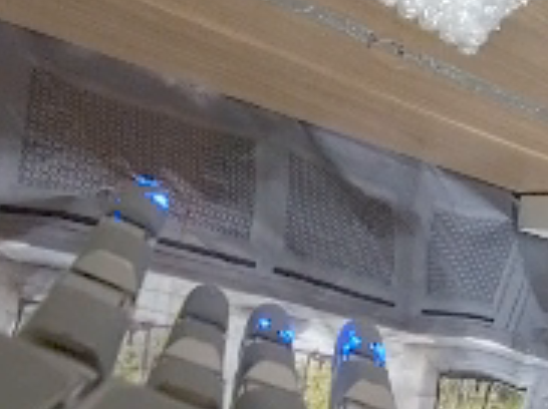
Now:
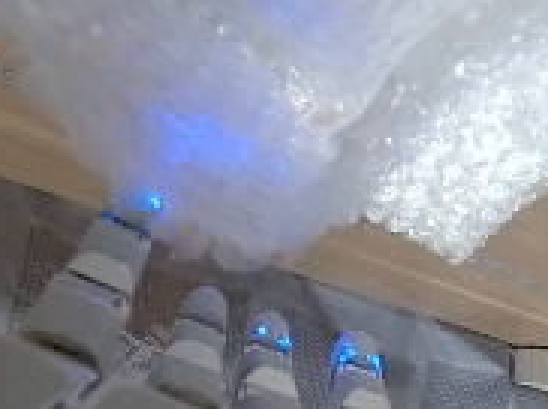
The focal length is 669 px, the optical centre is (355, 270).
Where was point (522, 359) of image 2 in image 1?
[525, 206]
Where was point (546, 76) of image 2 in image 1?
out of view
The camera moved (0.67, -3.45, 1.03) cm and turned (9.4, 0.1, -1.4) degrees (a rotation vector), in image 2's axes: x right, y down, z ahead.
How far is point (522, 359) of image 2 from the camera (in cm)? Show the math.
Match in image 1: (525, 206)
Lens distortion: small, but non-square pixels can throw off triangulation
Depth by eye: about 88.3 cm
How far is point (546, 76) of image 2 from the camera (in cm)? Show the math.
Match in image 1: out of view, so can't triangulate
Depth by eye: about 18.9 cm
